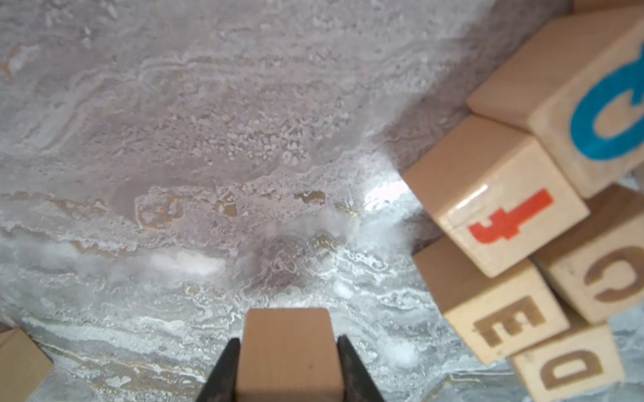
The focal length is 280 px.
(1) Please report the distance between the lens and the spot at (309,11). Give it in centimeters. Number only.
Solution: 8.3
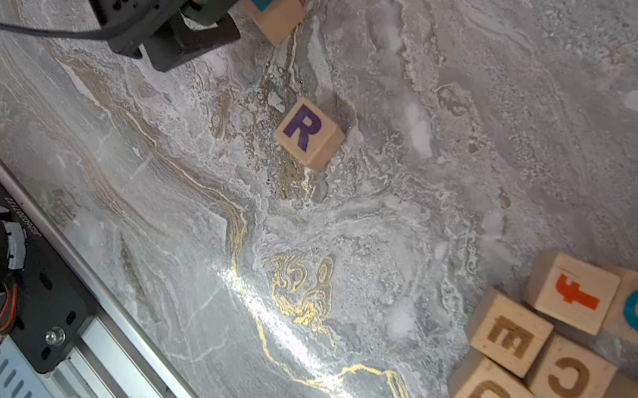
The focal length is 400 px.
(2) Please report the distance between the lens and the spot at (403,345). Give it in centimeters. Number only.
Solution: 24.6
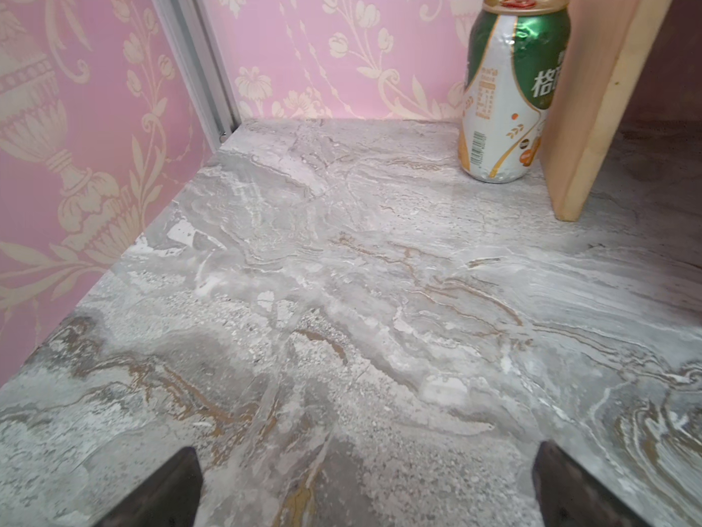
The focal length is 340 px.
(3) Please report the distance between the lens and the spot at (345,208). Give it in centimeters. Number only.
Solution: 28.7
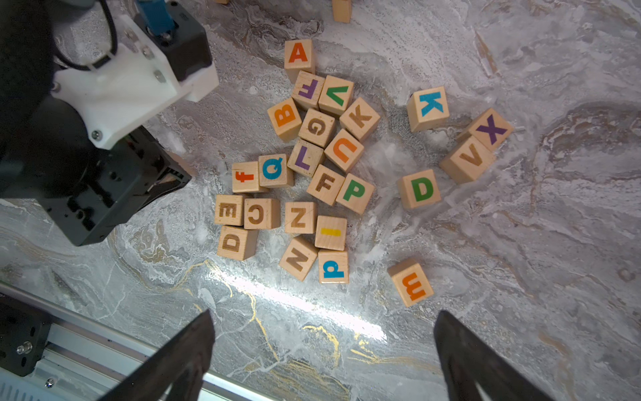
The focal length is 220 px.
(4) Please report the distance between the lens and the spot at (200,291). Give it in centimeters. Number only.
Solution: 26.6
